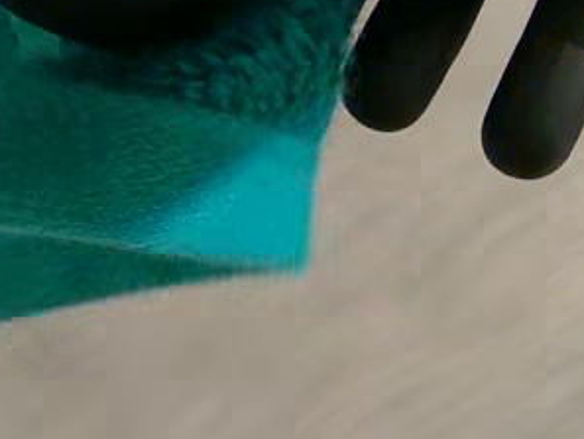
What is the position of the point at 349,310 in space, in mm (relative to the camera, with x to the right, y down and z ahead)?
(38, 59, 524)

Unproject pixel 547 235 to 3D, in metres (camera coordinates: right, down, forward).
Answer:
(0.173, 0.010, 0.528)

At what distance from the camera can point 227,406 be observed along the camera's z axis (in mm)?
521

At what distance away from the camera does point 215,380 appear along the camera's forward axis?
519 mm

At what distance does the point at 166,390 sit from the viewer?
1.696 ft

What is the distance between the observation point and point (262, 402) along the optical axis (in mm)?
523

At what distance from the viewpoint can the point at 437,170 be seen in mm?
520

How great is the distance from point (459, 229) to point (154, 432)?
9.50 inches

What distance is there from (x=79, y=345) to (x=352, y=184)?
207mm

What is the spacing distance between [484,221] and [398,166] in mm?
70

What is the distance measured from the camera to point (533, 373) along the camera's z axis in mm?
537

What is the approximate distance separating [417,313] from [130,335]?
0.19 meters

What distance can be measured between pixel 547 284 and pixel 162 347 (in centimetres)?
26.2

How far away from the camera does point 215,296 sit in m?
0.52

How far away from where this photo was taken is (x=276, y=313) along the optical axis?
0.52 m

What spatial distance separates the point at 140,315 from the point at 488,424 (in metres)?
0.24

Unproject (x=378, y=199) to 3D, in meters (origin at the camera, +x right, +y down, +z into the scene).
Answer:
(0.058, -0.014, 0.519)

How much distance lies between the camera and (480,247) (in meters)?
0.53
